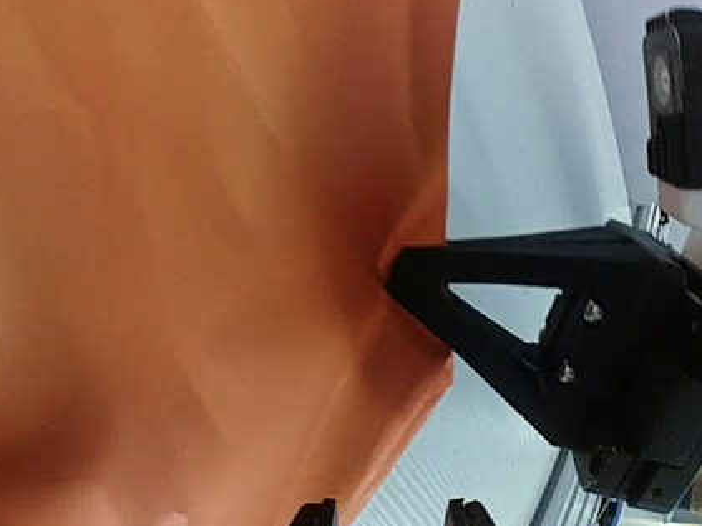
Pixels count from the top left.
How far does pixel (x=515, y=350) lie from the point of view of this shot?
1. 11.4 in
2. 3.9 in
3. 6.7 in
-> 3
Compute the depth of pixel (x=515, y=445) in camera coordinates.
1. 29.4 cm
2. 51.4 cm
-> 1
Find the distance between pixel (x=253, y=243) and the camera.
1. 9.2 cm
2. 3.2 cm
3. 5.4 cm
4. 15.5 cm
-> 4
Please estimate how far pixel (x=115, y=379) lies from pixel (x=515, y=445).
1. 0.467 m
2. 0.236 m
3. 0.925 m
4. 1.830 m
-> 2
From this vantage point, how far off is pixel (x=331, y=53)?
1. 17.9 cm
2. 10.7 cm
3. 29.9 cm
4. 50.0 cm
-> 1
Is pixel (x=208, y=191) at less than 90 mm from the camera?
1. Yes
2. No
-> 2
